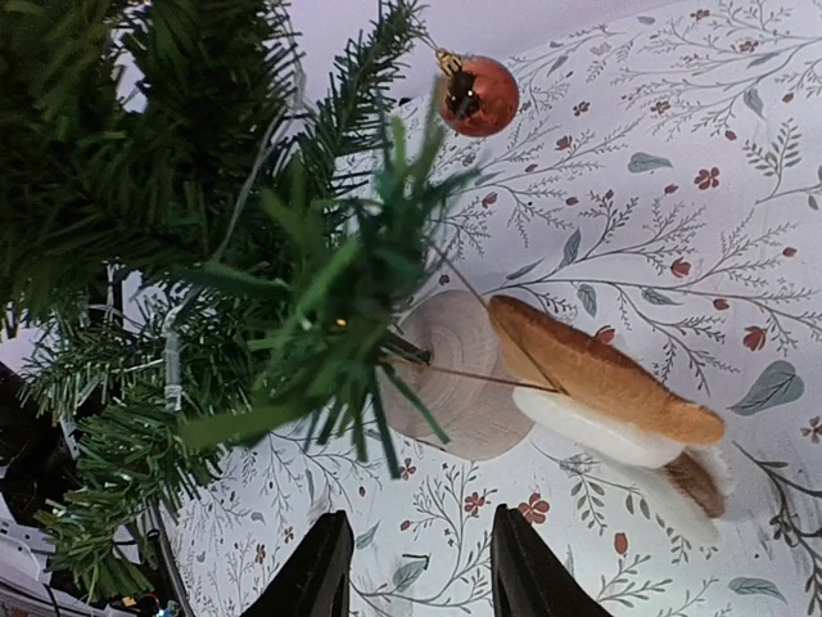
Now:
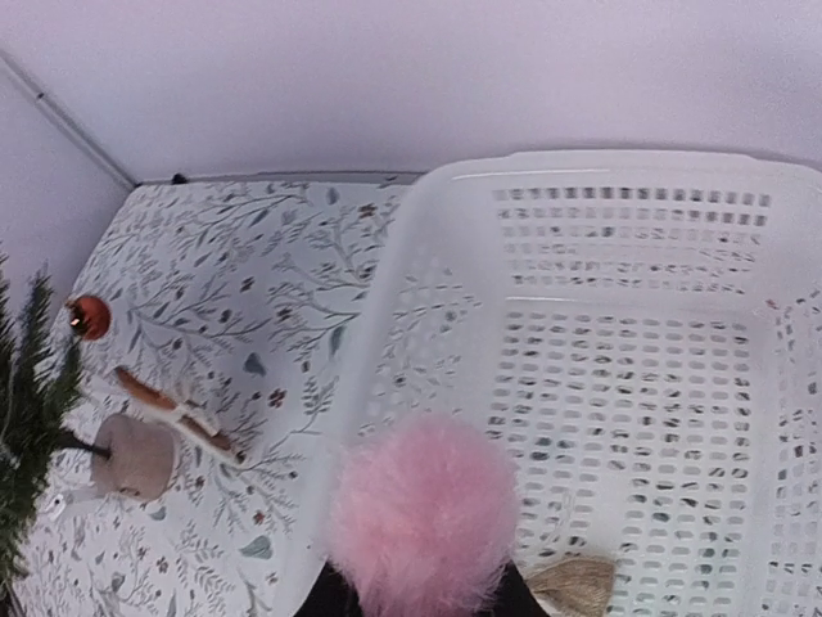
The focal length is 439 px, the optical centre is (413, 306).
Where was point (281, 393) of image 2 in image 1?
[712, 171]
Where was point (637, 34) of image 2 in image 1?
out of view
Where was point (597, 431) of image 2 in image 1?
out of view
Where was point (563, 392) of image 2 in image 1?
out of view
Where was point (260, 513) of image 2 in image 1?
[754, 329]
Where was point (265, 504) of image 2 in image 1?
[758, 311]
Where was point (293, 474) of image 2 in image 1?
[789, 251]
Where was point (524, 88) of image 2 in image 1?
out of view
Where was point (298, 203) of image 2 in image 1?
[607, 37]
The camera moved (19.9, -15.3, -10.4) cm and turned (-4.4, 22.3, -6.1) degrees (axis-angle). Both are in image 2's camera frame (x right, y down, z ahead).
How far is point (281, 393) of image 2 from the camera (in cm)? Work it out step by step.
Match in image 1: (712, 171)
Lens distortion: too large to triangulate
Estimated depth ≈ 34.9 cm
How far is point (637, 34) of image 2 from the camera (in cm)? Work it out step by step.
Match in image 1: out of view, so can't triangulate
Estimated depth ≈ 21.5 cm
